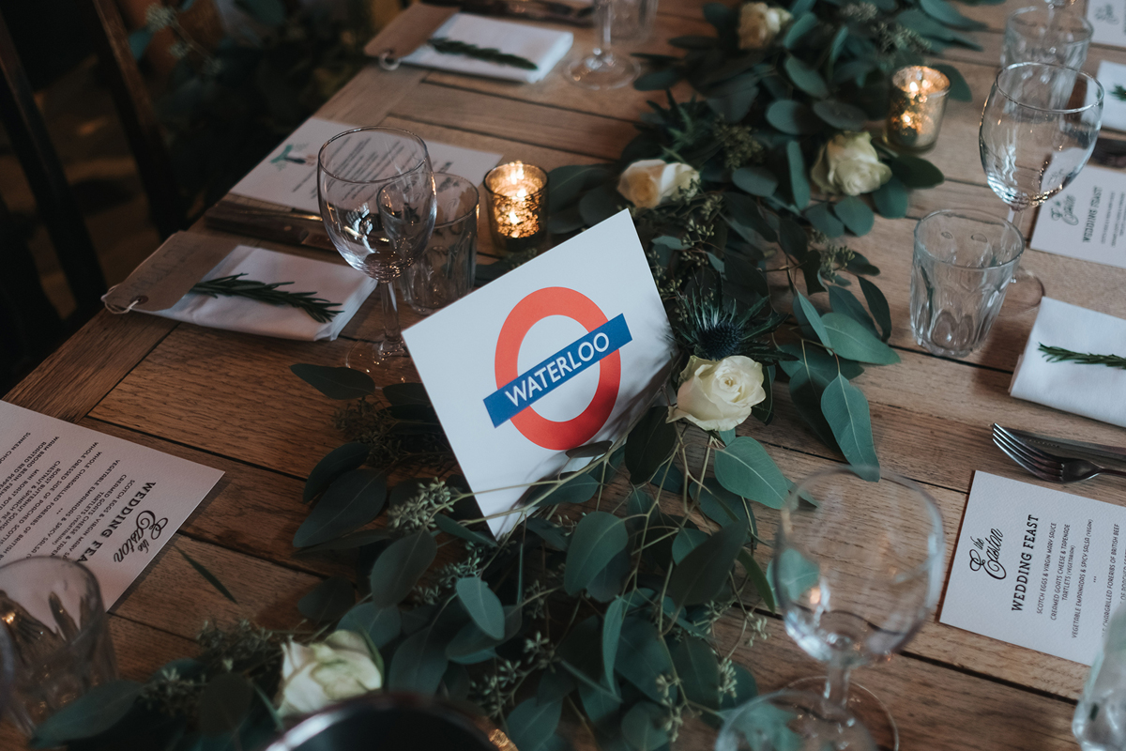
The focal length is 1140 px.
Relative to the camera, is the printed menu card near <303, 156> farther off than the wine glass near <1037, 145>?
Yes.
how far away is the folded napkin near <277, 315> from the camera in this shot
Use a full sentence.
Seen from the camera, the folded napkin near <277, 315> lies at a depth of 0.786 metres.
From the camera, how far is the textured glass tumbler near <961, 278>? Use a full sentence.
The camera's distance to the textured glass tumbler near <961, 278> comes out to 0.719 metres.
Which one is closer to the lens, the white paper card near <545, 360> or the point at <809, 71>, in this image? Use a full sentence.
Of the white paper card near <545, 360> and the point at <809, 71>, nearest the camera position is the white paper card near <545, 360>.
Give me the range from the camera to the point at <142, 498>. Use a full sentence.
The z-distance from the camera to the point at <142, 498> is 0.677 metres.
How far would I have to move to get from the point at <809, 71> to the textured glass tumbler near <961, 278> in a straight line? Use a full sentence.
Measured point to point, the point at <809, 71> and the textured glass tumbler near <961, 278> are 0.305 metres apart.
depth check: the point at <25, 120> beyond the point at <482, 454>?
Yes.
